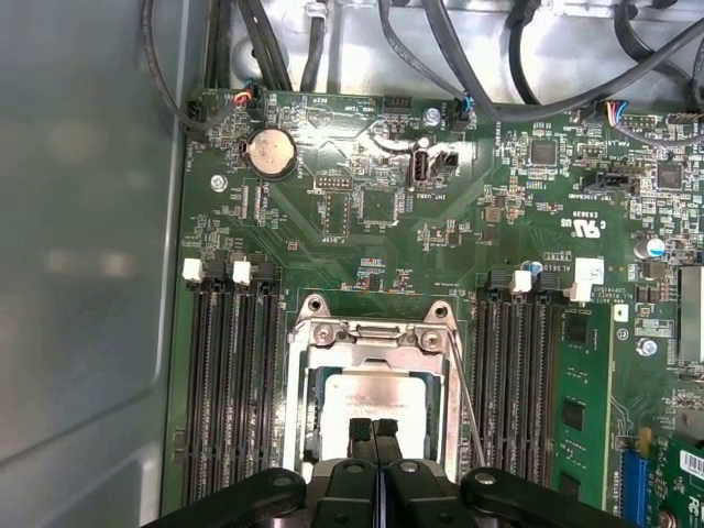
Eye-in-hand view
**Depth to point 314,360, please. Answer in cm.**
18.6 cm.

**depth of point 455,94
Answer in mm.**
167 mm.

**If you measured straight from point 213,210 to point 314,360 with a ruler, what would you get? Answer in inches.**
3.2 in.

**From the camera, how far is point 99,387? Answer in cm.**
14.3 cm.

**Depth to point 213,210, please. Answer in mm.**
196 mm.

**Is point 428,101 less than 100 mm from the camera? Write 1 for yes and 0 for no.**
0

